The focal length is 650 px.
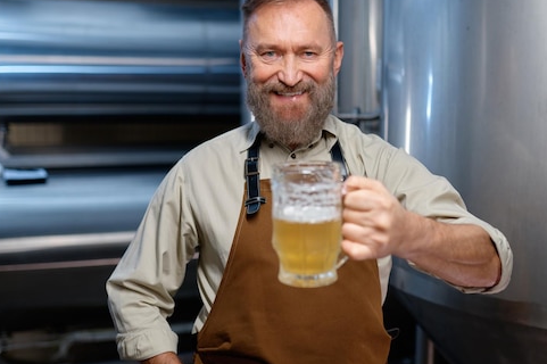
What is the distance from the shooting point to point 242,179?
128cm

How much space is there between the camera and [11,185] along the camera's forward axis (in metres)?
3.19

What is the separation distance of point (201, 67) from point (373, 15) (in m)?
1.54

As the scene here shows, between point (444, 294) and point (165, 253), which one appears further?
point (444, 294)

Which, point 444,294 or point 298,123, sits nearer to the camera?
point 298,123

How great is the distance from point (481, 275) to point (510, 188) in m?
0.58

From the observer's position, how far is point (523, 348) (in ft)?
5.52

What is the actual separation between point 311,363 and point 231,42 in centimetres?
285

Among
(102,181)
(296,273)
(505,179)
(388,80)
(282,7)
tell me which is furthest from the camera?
(102,181)

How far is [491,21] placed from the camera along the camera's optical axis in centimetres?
159

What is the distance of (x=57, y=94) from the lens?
11.8 feet

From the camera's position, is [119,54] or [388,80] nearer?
[388,80]

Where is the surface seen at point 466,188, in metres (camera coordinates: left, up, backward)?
(-0.49, -0.02, -1.67)

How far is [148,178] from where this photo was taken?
3.59 m

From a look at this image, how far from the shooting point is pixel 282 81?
1207mm

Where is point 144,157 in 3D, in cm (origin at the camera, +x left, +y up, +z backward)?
(79, 15, -402)

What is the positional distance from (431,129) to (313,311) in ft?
2.52

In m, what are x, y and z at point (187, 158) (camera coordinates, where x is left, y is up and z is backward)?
(0.18, 0.05, -1.33)

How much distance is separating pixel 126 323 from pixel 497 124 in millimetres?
986

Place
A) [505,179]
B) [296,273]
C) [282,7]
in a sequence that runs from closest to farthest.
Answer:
1. [296,273]
2. [282,7]
3. [505,179]

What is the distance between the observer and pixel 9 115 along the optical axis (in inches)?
140

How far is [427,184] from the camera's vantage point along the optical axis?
46.9 inches

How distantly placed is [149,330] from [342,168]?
1.63ft
